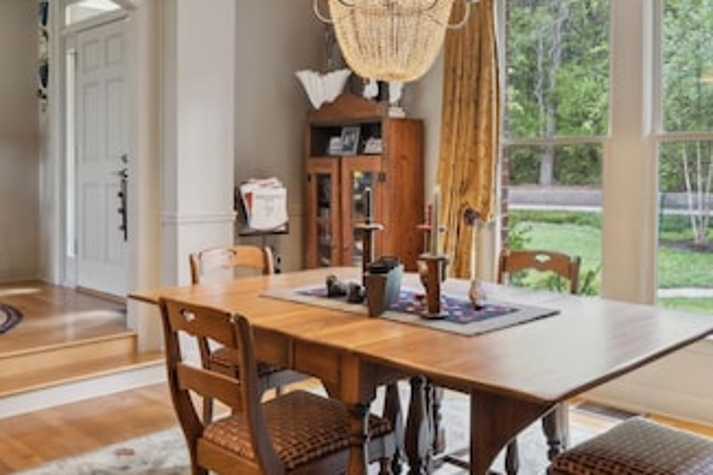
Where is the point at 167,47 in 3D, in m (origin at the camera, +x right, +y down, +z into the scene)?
(-1.13, -1.16, 4.34)

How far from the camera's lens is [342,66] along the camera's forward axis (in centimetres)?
495

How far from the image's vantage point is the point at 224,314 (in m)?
1.84

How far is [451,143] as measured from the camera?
418 centimetres

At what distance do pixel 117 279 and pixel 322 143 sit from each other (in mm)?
1970

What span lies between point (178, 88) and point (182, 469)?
221 centimetres

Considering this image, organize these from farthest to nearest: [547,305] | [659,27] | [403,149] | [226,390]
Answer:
[403,149] → [659,27] → [547,305] → [226,390]

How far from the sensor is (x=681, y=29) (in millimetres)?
3352

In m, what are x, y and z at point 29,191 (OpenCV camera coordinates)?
(-2.88, -0.43, 6.62)

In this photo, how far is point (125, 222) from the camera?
5.45 metres

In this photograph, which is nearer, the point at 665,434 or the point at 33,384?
the point at 665,434

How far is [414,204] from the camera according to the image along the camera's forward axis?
448cm

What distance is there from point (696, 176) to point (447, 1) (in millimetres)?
1865

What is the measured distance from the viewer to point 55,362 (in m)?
4.25

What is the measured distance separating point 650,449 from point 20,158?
6148 mm

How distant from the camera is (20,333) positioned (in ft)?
15.0

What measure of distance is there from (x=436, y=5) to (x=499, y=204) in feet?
7.06

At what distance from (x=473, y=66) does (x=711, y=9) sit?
4.36 feet

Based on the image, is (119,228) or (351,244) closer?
(351,244)

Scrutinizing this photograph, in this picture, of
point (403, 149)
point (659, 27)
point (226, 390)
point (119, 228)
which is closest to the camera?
point (226, 390)

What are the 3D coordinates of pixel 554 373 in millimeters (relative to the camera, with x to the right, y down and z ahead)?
(451, 304, 1591)

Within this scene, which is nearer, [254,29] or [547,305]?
[547,305]

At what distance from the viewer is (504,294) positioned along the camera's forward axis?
259 cm
